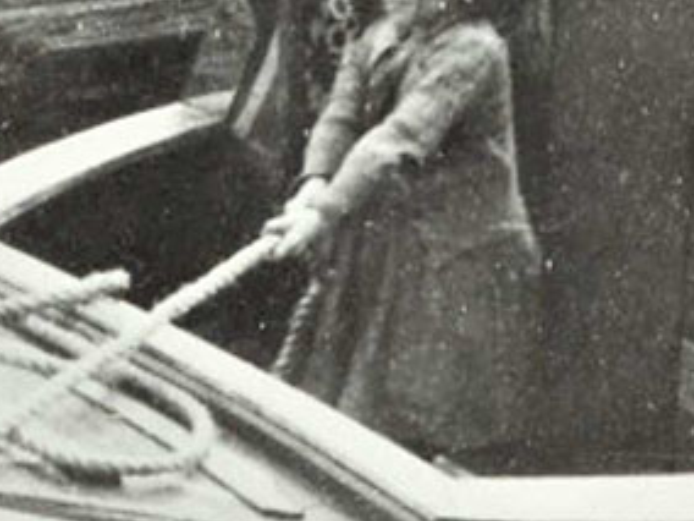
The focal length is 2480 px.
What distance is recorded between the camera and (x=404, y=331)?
325cm

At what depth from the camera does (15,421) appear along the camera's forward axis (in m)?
2.61

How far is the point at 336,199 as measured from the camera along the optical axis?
305 cm

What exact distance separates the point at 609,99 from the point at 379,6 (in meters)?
0.34

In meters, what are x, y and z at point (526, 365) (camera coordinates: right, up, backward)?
(0.24, -0.14, -3.32)

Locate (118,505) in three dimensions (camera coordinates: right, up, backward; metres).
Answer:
(-0.24, -0.26, -2.61)

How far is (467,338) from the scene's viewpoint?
3.24 m

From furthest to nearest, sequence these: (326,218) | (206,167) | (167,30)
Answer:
(167,30) → (206,167) → (326,218)

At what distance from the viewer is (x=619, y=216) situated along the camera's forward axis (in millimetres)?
3202

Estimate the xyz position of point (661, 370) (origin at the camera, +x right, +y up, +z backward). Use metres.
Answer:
(0.40, -0.14, -3.17)

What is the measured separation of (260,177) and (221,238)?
0.37 ft

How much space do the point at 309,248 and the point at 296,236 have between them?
0.25 meters

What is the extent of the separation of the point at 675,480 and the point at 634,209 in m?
0.61

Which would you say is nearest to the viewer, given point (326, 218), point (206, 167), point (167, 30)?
point (326, 218)

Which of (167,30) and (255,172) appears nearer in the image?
(255,172)

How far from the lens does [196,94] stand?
12.1 ft

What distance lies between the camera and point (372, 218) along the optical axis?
3241 millimetres

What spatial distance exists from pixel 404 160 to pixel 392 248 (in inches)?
7.4

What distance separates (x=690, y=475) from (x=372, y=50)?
79cm

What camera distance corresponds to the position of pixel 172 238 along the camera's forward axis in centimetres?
358

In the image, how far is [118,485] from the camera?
264 centimetres

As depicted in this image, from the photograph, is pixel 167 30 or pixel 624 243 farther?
pixel 167 30
